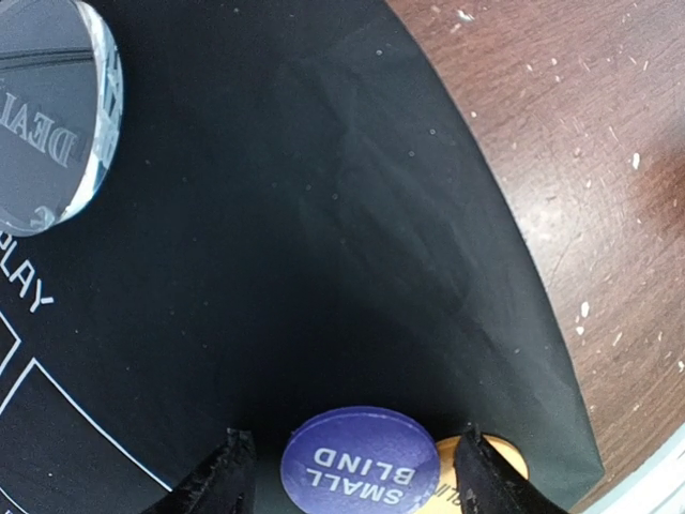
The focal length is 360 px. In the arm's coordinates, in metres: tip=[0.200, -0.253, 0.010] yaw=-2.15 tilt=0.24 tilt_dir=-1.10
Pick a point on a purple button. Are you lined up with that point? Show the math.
Purple button: pixel (355, 459)
Spot straight below the gripper: (356, 451)
Gap right in the picture ≈ -0.001 m
Gap up in the picture ≈ 0.005 m (measured parallel to the ground, though from here the point appears below the landing spot)
Picture right, in the arm's axes = (cos(yaw), sin(yaw)) = (cos(-2.15), sin(-2.15)) = (-0.547, -0.837)
Picture up, in the arm's axes = (-sin(yaw), cos(yaw)) = (0.837, -0.547)
Move = gap right × picture right + gap up × picture up = -0.001 × (-0.547, -0.837) + 0.005 × (0.837, -0.547) = (0.005, -0.002) m
New position = tip + move = (0.200, -0.253) + (0.005, -0.002) = (0.205, -0.255) m
Distance to move = √(0.005² + (-0.002)²) = 0.005 m
Lined up (within 0.02 m)? 0.005 < 0.02, so yes
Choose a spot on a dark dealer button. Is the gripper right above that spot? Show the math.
Dark dealer button: pixel (84, 70)
Spot straight below the gripper: (356, 451)
Gap right in the picture ≈ -0.060 m
Gap up in the picture ≈ 0.102 m
Picture right, in the arm's axes = (cos(yaw), sin(yaw)) = (cos(-2.15), sin(-2.15)) = (-0.547, -0.837)
Picture up, in the arm's axes = (-sin(yaw), cos(yaw)) = (0.837, -0.547)
Move = gap right × picture right + gap up × picture up = -0.060 × (-0.547, -0.837) + 0.102 × (0.837, -0.547) = (0.118, -0.006) m
New position = tip + move = (0.200, -0.253) + (0.118, -0.006) = (0.318, -0.259) m
Distance to move = √(0.118² + (-0.006)²) = 0.118 m
Lined up (within 0.02 m)? 0.118 ≥ 0.02, so no
